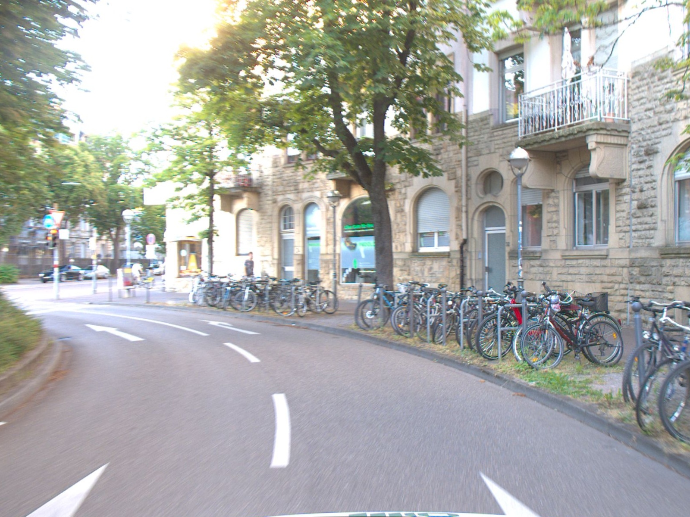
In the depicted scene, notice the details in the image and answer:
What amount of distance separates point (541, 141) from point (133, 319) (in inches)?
494

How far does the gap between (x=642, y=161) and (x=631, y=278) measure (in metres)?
2.43

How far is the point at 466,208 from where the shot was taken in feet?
68.6

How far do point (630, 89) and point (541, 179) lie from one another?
307 centimetres

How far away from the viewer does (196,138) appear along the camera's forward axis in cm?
2730

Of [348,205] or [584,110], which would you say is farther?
[348,205]

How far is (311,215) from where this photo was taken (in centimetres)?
2839

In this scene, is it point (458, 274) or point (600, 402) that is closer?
point (600, 402)

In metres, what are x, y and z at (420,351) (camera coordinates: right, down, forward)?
(1.37, 1.60, 12.56)

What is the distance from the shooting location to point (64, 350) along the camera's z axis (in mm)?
14302

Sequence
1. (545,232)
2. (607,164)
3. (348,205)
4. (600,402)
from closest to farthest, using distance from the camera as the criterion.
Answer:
(600,402), (607,164), (545,232), (348,205)

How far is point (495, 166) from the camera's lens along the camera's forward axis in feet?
65.3

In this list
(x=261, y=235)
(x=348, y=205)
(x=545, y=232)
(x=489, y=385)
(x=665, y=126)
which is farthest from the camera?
(x=261, y=235)

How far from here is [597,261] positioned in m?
16.3

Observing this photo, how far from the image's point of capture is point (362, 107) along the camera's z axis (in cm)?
1933

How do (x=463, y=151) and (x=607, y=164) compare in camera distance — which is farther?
(x=463, y=151)

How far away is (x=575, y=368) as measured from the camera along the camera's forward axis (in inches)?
385

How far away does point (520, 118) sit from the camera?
17.7 meters

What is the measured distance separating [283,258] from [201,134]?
19.6 ft

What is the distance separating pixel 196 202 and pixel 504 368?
21507 millimetres

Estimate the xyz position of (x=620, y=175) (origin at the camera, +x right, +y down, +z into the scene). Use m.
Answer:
(6.21, -1.78, 15.50)

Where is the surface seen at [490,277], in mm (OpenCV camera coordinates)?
(4316, 531, 20557)

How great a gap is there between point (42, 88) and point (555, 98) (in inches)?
476
